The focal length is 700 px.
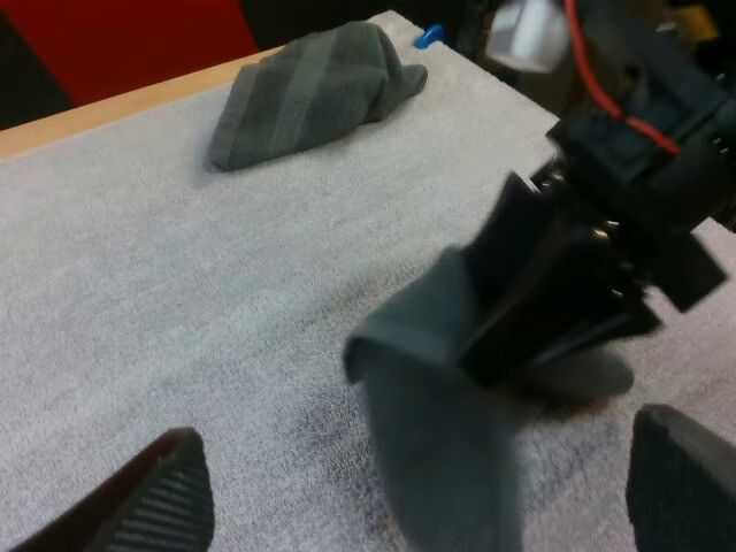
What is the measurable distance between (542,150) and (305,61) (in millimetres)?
239

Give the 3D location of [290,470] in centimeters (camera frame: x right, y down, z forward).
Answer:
(-5.5, 11.1, 42.4)

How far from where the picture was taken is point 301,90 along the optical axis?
608mm

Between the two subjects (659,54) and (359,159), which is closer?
(659,54)

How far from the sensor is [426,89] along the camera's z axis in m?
0.71

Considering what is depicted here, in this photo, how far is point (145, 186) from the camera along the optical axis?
575 mm

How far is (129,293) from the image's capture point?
50.0 centimetres

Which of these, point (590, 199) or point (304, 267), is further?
point (304, 267)

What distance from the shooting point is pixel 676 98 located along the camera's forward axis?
27.0cm

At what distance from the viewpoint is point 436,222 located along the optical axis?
585mm

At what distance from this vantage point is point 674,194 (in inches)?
11.02

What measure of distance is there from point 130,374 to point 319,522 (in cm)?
16.0

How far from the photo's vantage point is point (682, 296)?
0.29m

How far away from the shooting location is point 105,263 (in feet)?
1.69

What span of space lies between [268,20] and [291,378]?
0.76 metres

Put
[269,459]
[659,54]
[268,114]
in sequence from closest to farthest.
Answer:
1. [659,54]
2. [269,459]
3. [268,114]

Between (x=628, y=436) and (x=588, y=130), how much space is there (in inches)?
9.95

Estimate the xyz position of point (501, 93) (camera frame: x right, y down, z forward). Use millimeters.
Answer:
(124, -200, 726)

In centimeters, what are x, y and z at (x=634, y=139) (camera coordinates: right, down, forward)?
(10.0, -5.9, 28.0)

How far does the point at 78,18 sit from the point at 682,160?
816 millimetres

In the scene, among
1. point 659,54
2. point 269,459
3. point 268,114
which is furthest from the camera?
point 268,114

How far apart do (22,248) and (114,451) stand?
0.19m

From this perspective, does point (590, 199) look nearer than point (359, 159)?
Yes
